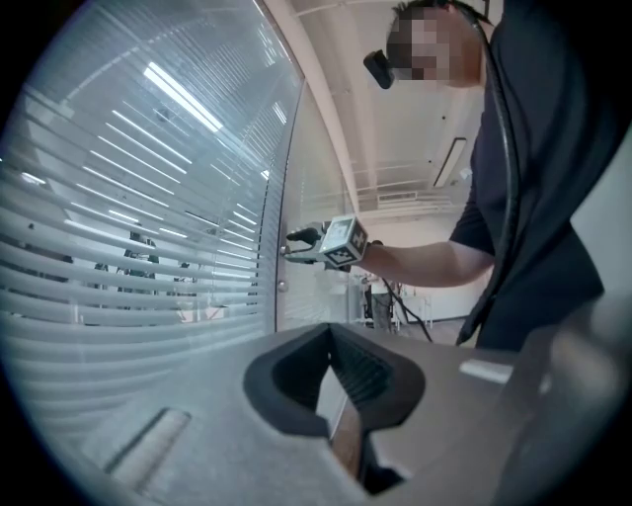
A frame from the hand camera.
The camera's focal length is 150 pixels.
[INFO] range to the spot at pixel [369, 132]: 6.3 feet
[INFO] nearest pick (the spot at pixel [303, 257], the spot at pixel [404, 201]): the spot at pixel [303, 257]
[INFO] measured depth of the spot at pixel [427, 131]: 5.6 feet
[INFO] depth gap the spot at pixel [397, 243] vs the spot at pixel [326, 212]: 8.0 feet
